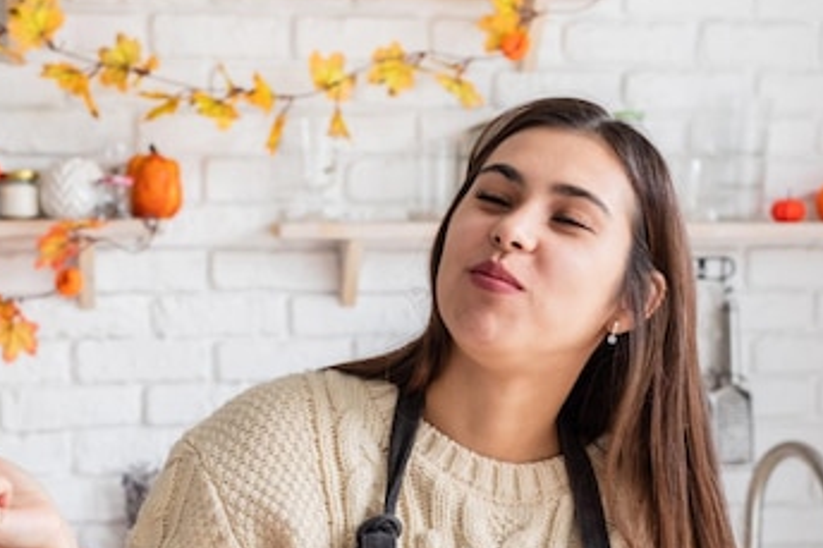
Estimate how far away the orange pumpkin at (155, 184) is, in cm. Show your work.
Edge pixels: (153, 146), (153, 221)
Physical size ≈ 11.2 cm
Apparent size = 221 − 146 = 75 px
Focal length ≈ 2010 px
Depth = focal length × physical size ÷ apparent size = 2010 × 11.2 ÷ 75 = 300.2 cm
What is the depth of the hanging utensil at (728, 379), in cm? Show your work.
Edge pixels: (726, 288), (749, 464)
Physical size ≈ 29.1 cm
Apparent size = √((749 − 726)² + (464 − 288)²) = 177 px
Depth = focal length × physical size ÷ apparent size = 2010 × 29.1 ÷ 177 = 330.5 cm
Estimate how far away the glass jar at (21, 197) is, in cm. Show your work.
Edge pixels: (19, 169), (19, 220)
Physical size ≈ 7.4 cm
Apparent size = 220 − 169 = 51 px
Depth = focal length × physical size ÷ apparent size = 2010 × 7.4 ÷ 51 = 291.6 cm
